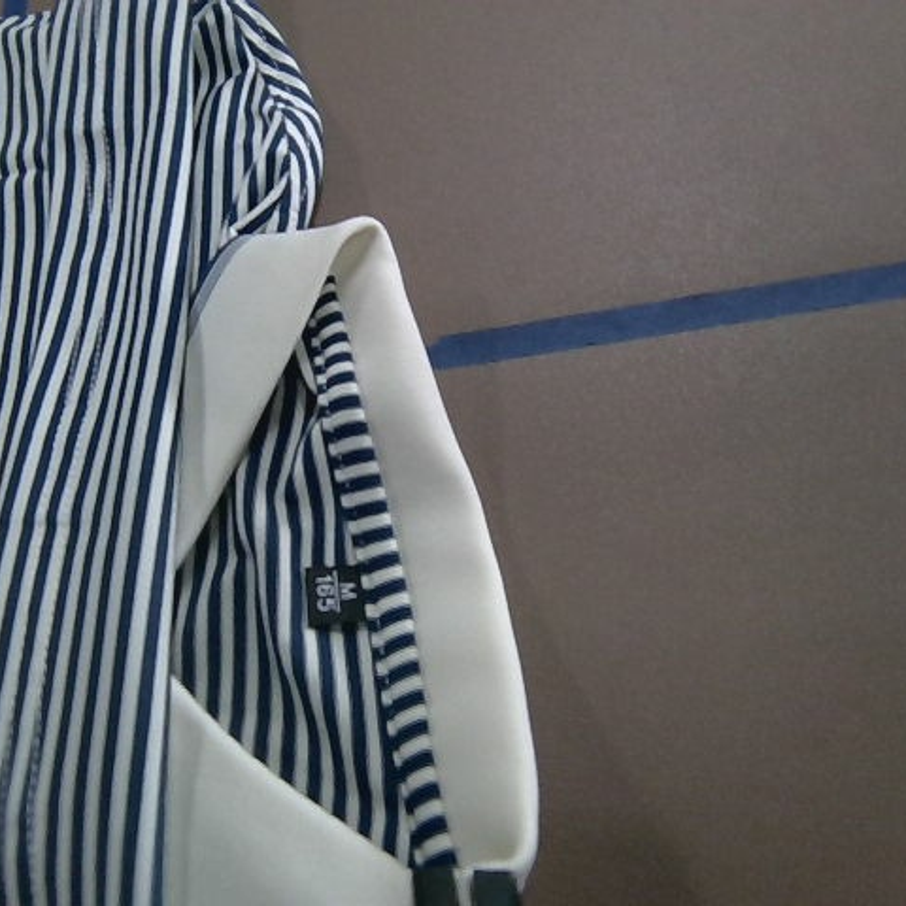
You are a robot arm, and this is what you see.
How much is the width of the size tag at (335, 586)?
0.012 m

